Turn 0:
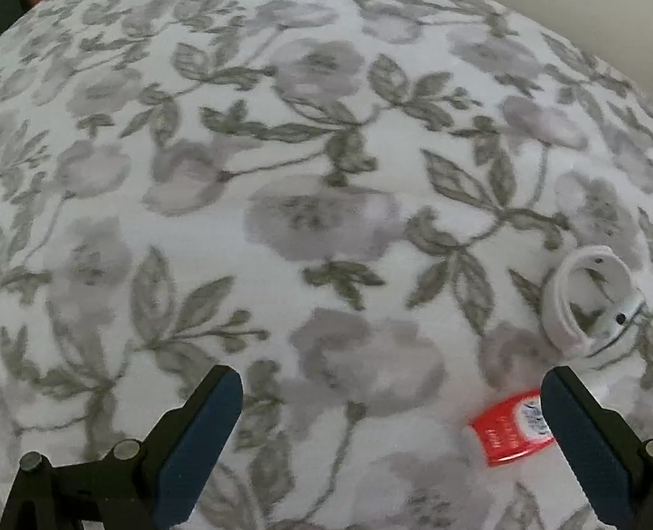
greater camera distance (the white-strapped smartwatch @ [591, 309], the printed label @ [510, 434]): the white-strapped smartwatch
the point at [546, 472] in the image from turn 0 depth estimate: 5.5 inches
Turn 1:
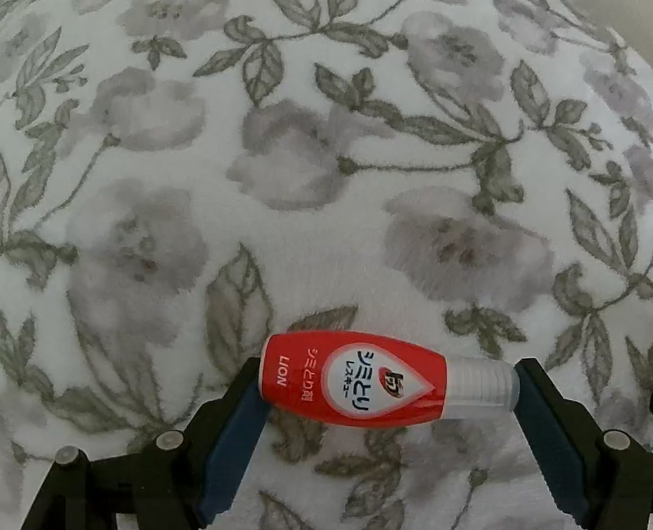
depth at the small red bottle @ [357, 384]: 3.9 inches
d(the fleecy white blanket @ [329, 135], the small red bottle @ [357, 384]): 4.2 inches
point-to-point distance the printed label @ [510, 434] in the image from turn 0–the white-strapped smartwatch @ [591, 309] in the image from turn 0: 3.5 inches
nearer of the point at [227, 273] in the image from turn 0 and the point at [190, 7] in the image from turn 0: the point at [227, 273] in the image from turn 0
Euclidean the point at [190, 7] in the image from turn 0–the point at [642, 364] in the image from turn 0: 17.3 inches
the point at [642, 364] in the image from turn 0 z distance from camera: 6.0 inches
